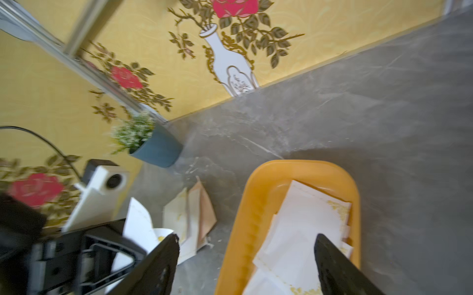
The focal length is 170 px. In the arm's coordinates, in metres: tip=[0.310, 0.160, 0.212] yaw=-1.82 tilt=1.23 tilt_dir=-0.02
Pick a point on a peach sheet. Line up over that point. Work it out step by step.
Peach sheet: pixel (206, 211)
Where the gripper would land: (323, 276)
Gap right in the picture ≈ -0.217 m
Gap up in the picture ≈ 0.119 m
Picture right, in the arm's axes = (cos(yaw), sin(yaw)) = (cos(-1.82), sin(-1.82)) = (-0.247, -0.969)
Picture up, in the arm's axes = (-sin(yaw), cos(yaw)) = (0.969, -0.247)
Move = gap right * picture right + gap up * picture up = -0.217 * (-0.247, -0.969) + 0.119 * (0.969, -0.247) = (0.169, 0.181) m
New position = tip + move = (0.310, 0.160) + (0.169, 0.181) = (0.479, 0.341) m
Length of the move = sqrt(0.169^2 + 0.181^2) = 0.248 m
Lined up before the move (within 0.02 m)? 0.248 >= 0.02, so no
